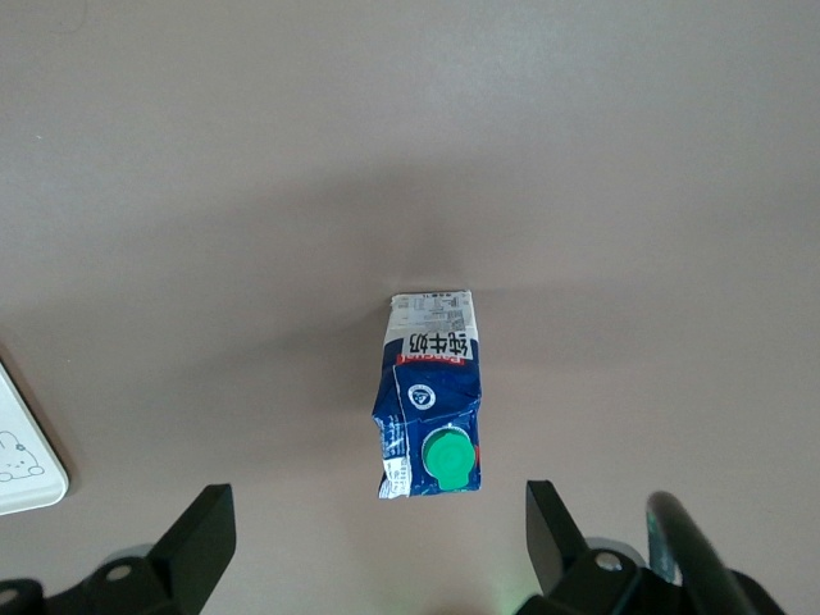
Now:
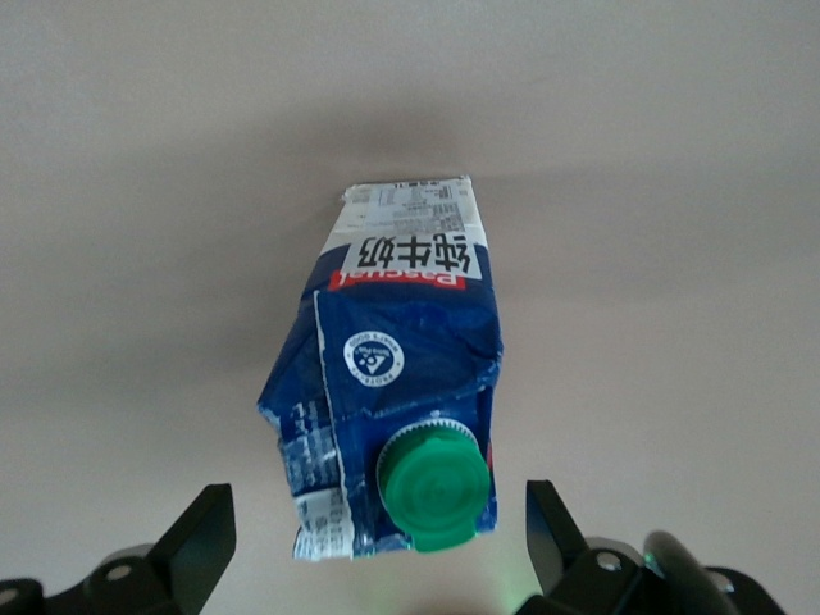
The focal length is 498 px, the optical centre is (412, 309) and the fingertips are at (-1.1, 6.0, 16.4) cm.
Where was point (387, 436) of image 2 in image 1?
[427, 433]
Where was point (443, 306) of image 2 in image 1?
[453, 373]
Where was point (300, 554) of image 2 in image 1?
[383, 494]
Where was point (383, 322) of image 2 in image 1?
[425, 380]
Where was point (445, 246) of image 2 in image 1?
[454, 340]
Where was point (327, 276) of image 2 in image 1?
[394, 356]
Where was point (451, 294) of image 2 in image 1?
[457, 367]
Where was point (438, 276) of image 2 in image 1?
[451, 358]
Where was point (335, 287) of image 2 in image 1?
[400, 363]
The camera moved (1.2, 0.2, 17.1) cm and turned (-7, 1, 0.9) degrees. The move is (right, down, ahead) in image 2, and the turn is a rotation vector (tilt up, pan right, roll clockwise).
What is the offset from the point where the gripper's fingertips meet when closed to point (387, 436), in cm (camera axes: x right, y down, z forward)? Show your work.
Same point in image 1: (427, 433)
Lens distortion: small
Without the rotation = (427, 433) rotated by (7, -1, -0.9) degrees = (419, 370)
Disparity in y = 370 - 436 = -66 px
Pixels from centre = 370 - 309 = 61 px
Depth = (focal length × move down - pixels from centre × move ahead) / disparity = (498 × 0.2 - 61 × 17.1) / (-66) = (99.6 - 1043.1) / (-66) = -943.5 / (-66) = 14.3 cm
Right of the camera = (x - centre x) × depth / focal length = (387 - 412) × 14.3 / 498 = -0.7 cm
Down from the camera = (y - centre y) × depth / focal length = (436 - 309) × 14.3 / 498 = 3.6 cm
From the fingertips = (right, down, depth) - fingertips = (-0.7, 3.6, 14.3) - (-1.1, 6.0, 16.4) = (0.4, -2.4, -2.1) cm
Between the fingers? no
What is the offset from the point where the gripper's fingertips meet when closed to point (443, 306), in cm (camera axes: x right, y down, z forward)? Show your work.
Same point in image 1: (453, 373)
Lens distortion: small
Without the rotation = (453, 373) rotated by (7, -1, -0.9) degrees = (444, 311)
Disparity in y = 311 - 306 = 5 px, too small to triangulate
Depth by eye ≈ 15.1 cm
Right of the camera = (x - centre x) × depth / focal length = (443 - 412) × 15.1 / 498 = 0.9 cm
Down from the camera = (y - centre y) × depth / focal length = (306 - 309) × 15.1 / 498 = -0.1 cm
From the fingertips = (right, down, depth) - fingertips = (0.9, -0.1, 15.1) - (-1.1, 6.0, 16.4) = (2.0, -6.1, -1.3) cm
Between the fingers? no
